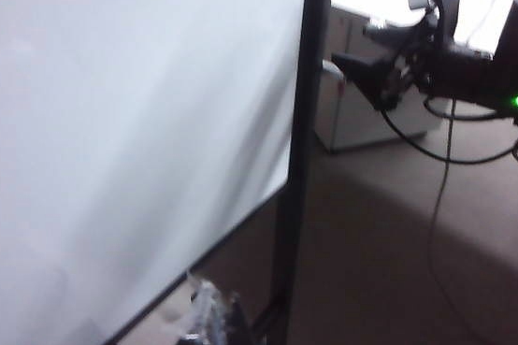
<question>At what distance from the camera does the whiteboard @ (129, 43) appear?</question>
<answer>Approximately 31.1 centimeters.</answer>
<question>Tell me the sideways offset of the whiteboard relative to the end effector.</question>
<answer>Left 9.1 centimeters.</answer>
